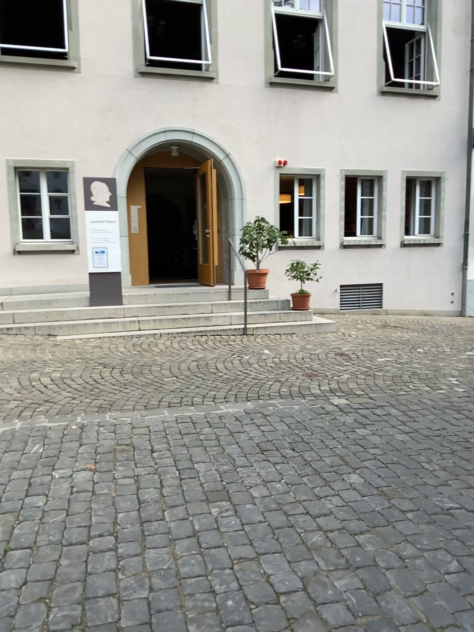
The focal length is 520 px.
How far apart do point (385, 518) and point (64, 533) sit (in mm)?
1605

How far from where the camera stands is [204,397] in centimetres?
498

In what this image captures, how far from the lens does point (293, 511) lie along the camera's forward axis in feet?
9.09

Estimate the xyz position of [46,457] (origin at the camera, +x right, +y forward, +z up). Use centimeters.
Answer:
(-127, 347, -95)

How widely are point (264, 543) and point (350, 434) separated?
1747 mm

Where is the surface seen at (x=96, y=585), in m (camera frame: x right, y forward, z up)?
(-0.58, 2.14, -1.11)

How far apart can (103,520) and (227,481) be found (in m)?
0.79

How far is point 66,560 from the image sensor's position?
2303 mm

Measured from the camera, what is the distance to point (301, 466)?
3.37 metres

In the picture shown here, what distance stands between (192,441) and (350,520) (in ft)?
4.79

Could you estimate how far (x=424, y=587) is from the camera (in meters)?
2.15

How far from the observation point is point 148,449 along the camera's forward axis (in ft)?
11.9

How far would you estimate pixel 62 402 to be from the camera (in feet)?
15.3

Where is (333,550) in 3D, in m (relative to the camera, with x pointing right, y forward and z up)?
(0.44, 2.40, -1.08)

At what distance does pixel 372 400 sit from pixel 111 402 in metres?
2.45

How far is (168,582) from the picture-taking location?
7.06ft

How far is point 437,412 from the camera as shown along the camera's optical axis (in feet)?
15.2
